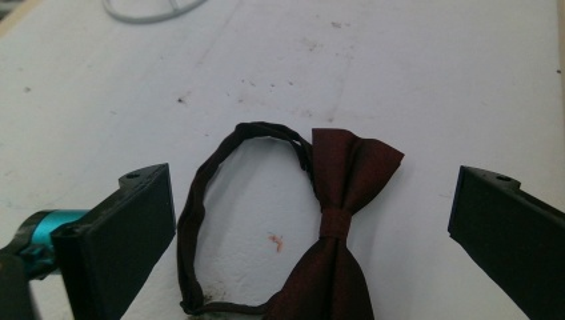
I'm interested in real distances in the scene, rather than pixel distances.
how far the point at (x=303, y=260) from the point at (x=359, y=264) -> 2.9 cm
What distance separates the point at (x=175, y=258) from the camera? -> 16.7 cm
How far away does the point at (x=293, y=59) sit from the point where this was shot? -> 23.4 cm
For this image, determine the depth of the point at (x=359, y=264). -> 14.8 cm
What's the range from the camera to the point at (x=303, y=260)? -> 14.5 cm
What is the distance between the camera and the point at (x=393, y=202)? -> 16.9 cm
